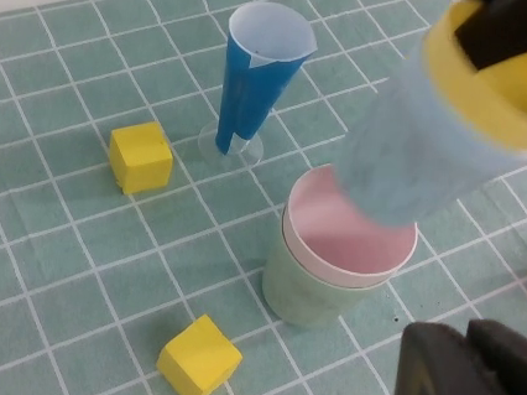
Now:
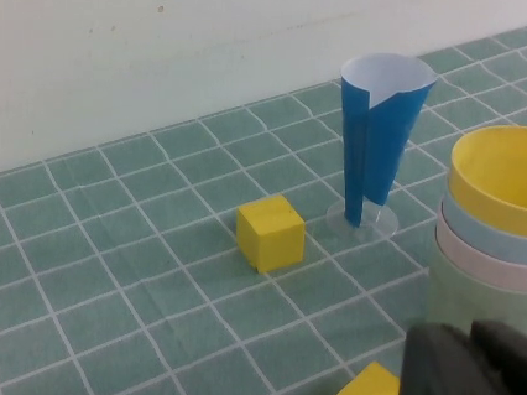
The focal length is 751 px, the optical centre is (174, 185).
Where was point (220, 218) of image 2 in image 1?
[97, 126]
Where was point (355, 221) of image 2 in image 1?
[224, 148]
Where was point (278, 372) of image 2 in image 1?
[124, 301]
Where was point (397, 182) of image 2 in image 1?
[272, 105]
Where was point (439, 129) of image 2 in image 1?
[325, 47]
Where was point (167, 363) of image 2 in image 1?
[24, 283]
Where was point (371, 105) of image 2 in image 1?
[251, 66]
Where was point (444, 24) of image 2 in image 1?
out of view
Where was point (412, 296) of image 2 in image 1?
[257, 234]
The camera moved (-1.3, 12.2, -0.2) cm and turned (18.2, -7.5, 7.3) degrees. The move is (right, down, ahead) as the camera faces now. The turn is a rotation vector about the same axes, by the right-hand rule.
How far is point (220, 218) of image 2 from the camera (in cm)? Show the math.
Same point in image 1: (97, 126)
Lens distortion: small
Without the rotation = (97, 126) rotated by (-18.2, 7.5, -7.3) degrees = (204, 372)
Parallax in y = 372 - 218 = 154 px
Pixels from centre = 372 - 185 = 187 px
Depth = (focal length × move down - pixels from centre × move ahead) / parallax = (751 × 12.2 - 187 × (-0.2)) / 154 = (9162.2 - (-37.4)) / 154 = 9199.6 / 154 = 59.7 cm
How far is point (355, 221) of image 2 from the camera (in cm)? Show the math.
Same point in image 1: (224, 148)
Lens distortion: small
Without the rotation = (224, 148) rotated by (-18.2, 7.5, -7.3) degrees = (339, 380)
Parallax in y = 380 - 221 = 159 px
Pixels from centre = 380 - 185 = 195 px
Depth = (focal length × move down - pixels from centre × move ahead) / parallax = (751 × 12.2 - 195 × (-0.2)) / 159 = (9162.2 - (-39)) / 159 = 9201.2 / 159 = 57.9 cm
